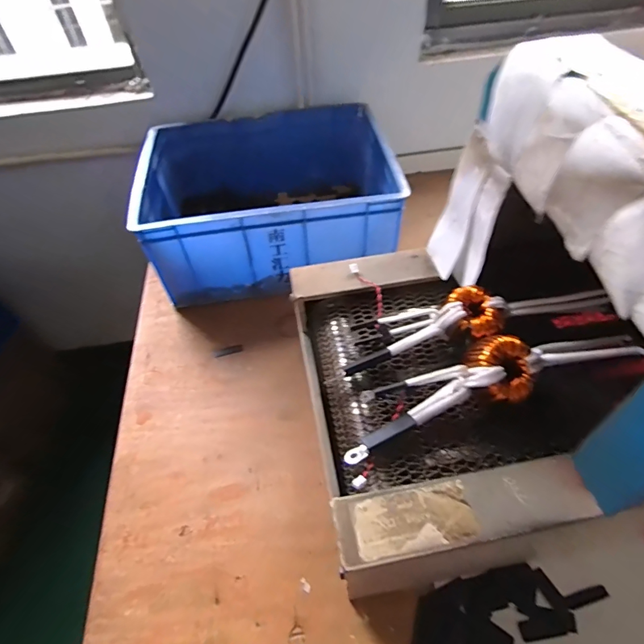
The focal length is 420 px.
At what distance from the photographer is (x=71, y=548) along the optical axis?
4.286ft

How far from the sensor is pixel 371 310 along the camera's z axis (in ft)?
2.193

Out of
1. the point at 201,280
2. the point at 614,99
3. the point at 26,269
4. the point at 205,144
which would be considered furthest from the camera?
the point at 26,269

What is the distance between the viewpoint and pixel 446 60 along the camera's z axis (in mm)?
1058

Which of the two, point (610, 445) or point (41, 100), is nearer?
point (610, 445)

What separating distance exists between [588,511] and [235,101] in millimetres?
1030

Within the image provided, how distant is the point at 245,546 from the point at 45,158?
107.5cm

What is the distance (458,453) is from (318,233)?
0.502m

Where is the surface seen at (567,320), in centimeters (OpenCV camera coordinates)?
(37.3, -0.3, 64.4)

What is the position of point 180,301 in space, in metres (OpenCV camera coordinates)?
(-0.311, -0.045, 0.930)

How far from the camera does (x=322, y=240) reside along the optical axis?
0.859m

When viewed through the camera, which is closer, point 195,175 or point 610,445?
point 610,445

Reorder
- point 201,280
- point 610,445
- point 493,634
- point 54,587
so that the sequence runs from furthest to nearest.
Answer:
1. point 54,587
2. point 201,280
3. point 493,634
4. point 610,445

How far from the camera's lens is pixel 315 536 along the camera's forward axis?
65.0cm

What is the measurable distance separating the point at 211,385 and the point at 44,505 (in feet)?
2.881

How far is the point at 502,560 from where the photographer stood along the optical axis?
0.611 meters

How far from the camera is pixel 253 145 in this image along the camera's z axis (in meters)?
1.065

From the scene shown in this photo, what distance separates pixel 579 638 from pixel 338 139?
107.6 centimetres

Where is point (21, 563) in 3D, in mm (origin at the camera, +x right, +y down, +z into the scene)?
(-872, 699, 1230)

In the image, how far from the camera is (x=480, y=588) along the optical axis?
0.601m

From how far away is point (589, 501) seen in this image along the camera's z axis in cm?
44.8

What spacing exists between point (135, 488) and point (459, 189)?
686 millimetres
